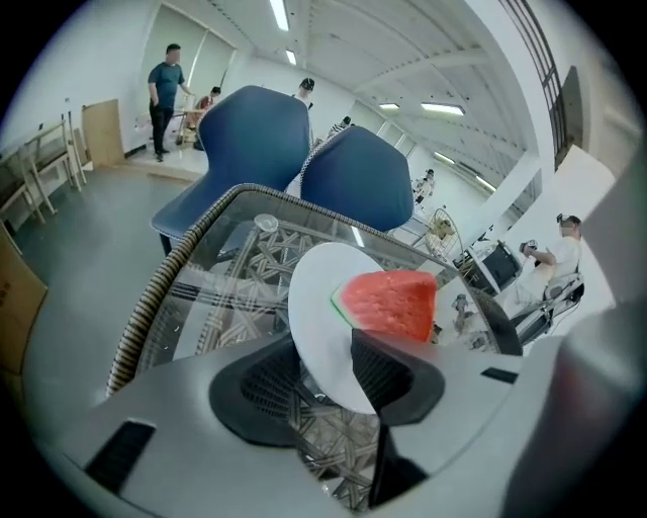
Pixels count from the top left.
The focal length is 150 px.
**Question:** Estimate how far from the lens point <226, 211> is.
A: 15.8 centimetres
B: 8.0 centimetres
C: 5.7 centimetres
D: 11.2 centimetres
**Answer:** A: 15.8 centimetres

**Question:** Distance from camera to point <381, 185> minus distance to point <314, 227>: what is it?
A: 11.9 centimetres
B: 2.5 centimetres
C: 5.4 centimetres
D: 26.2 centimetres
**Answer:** D: 26.2 centimetres

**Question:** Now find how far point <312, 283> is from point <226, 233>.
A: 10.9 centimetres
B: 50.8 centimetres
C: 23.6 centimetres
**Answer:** A: 10.9 centimetres

